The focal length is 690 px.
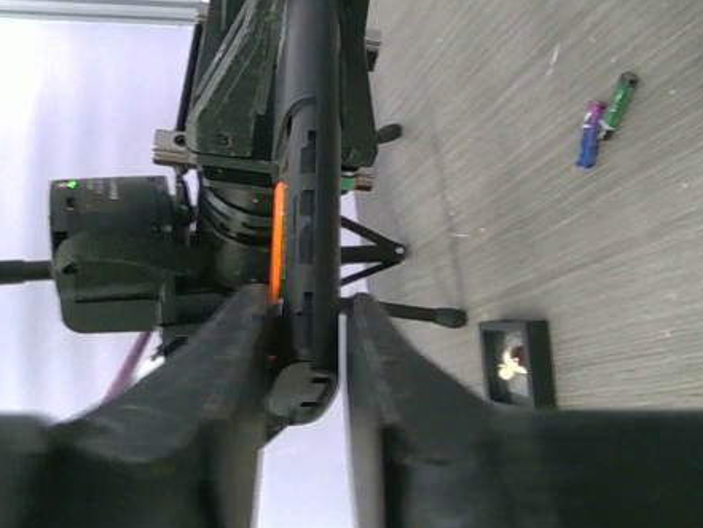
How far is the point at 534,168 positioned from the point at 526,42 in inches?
3.74

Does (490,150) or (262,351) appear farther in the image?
(490,150)

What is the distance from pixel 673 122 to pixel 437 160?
288 millimetres

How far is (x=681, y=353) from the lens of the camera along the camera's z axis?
1.308 feet

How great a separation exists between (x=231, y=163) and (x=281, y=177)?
0.086 metres

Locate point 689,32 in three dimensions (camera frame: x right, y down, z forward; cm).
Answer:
(18.2, -12.5, 37.3)

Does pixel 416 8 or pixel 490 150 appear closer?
pixel 490 150

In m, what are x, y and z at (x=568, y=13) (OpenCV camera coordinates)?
(0.146, -0.170, 0.464)

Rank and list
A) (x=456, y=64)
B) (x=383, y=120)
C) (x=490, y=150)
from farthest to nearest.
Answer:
(x=383, y=120) → (x=456, y=64) → (x=490, y=150)

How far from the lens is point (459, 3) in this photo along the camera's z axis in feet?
1.971

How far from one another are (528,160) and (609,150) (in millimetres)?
87

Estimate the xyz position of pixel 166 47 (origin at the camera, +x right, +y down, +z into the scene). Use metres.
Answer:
(-0.257, -0.301, 0.932)

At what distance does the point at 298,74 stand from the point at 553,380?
1.357ft

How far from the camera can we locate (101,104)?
35.00 inches

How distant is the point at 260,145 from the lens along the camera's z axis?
0.736 feet

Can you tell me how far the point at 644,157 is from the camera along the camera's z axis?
412 millimetres

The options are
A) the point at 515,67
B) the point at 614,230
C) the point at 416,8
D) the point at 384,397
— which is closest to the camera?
the point at 384,397

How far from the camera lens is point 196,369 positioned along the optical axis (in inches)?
3.87

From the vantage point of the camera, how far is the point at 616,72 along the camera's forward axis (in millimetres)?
428

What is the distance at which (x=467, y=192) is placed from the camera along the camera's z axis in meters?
0.611

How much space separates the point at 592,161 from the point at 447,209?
0.208 metres

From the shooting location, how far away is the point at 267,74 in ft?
0.653
